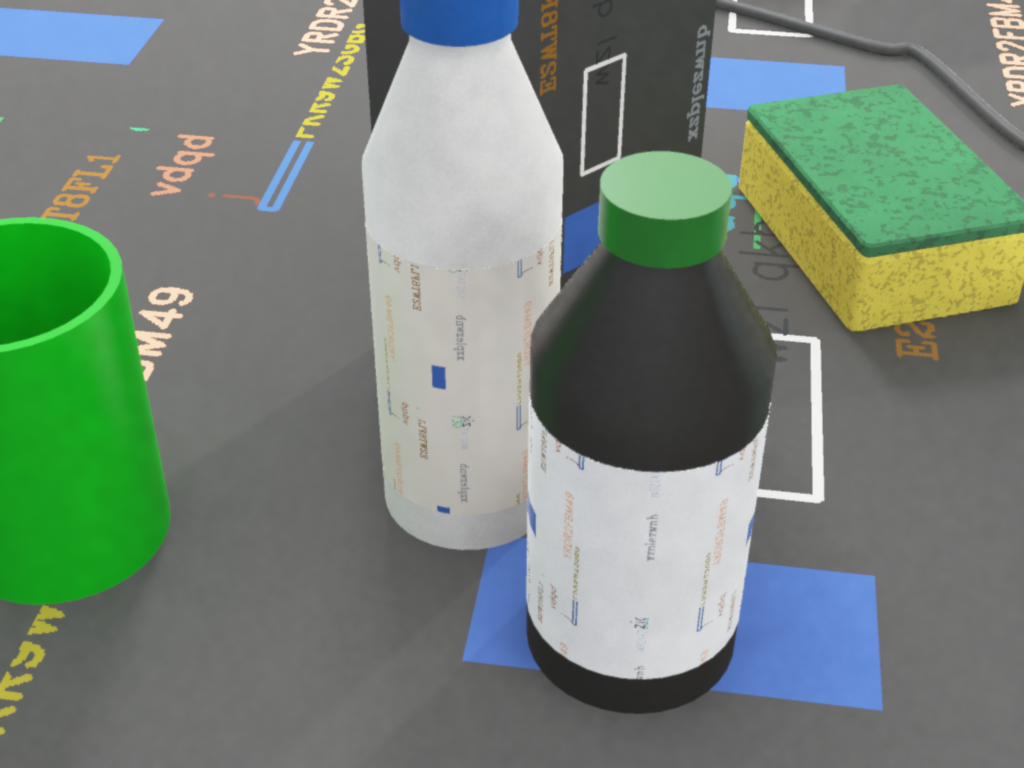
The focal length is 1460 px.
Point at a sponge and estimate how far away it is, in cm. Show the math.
Location: (883, 206)
Endpoints: (767, 223), (1011, 189)
Size in the image = sqrt((1011 - 767)**2 + (223 - 189)**2) = 246 px
Actual size ~ 9.5 cm
Distance from the camera = focal length * actual size / size in the image = 1460 * 9.5 / 246 = 56.4 cm
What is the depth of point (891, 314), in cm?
54.0
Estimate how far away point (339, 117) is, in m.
0.671
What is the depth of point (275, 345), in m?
0.535
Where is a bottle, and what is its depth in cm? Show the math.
Location: (459, 271)
Endpoints: (369, 275), (559, 275)
Size in the image = 559 - 369 = 190 px
Actual size ~ 5.3 cm
Distance from the camera = focal length * actual size / size in the image = 1460 * 5.3 / 190 = 40.7 cm
